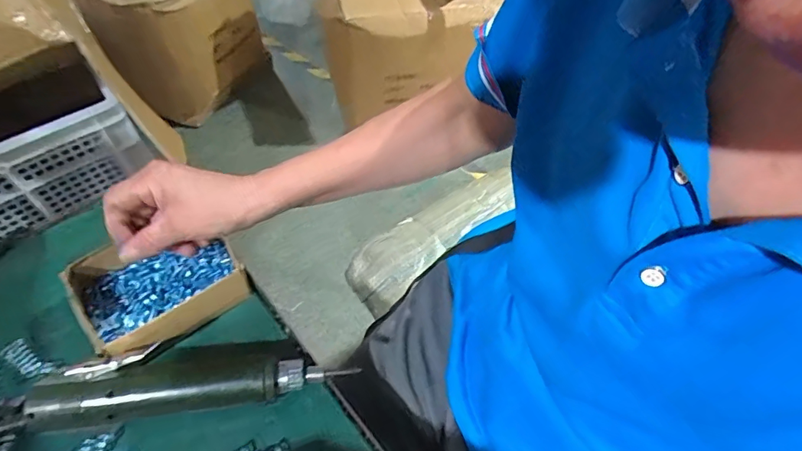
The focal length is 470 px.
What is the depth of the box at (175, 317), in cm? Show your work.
Opposite edges: (72, 312), (237, 259)
Physical span ≈ 15.6 cm
Span in the image = √((237 − 72)² + (312 − 259)²) = 173 px
Depth = focal length × physical span / span in the image = 470 × 15.6 / 173 = 42.4 cm
